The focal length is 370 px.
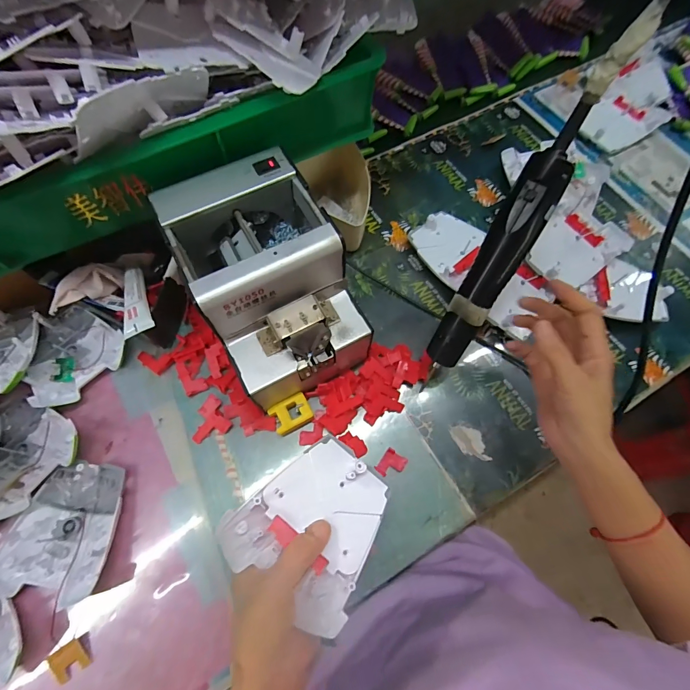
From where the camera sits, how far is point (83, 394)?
384mm

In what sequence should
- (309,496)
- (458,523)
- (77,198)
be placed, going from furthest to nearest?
(458,523), (77,198), (309,496)

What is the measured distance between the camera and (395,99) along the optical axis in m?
0.549

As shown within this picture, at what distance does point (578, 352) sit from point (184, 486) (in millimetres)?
379

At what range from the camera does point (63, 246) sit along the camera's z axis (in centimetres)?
34.3

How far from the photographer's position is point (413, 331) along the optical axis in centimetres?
42.2

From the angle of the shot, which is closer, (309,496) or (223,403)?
(309,496)

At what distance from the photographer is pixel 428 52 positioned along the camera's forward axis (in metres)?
0.573

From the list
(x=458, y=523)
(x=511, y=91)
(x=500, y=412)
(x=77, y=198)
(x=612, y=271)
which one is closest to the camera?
(x=77, y=198)

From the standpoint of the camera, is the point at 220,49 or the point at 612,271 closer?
the point at 220,49

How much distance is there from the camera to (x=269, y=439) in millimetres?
371

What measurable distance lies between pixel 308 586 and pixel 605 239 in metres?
0.469

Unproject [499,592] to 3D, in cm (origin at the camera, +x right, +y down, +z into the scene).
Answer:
(14.8, 23.7, 35.0)

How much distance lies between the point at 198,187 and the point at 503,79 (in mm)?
535

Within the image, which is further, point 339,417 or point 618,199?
point 618,199

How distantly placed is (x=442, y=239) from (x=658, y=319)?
0.837 ft

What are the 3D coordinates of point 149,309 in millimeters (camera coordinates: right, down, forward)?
(-188, -34, 351)

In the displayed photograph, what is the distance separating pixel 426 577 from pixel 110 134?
1.694ft

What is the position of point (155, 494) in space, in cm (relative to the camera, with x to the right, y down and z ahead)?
(-18.4, 14.5, 35.5)

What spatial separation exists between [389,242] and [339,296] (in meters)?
0.157

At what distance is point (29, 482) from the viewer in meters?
0.336

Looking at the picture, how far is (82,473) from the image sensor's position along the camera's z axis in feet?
1.135

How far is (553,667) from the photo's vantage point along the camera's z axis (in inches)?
9.63
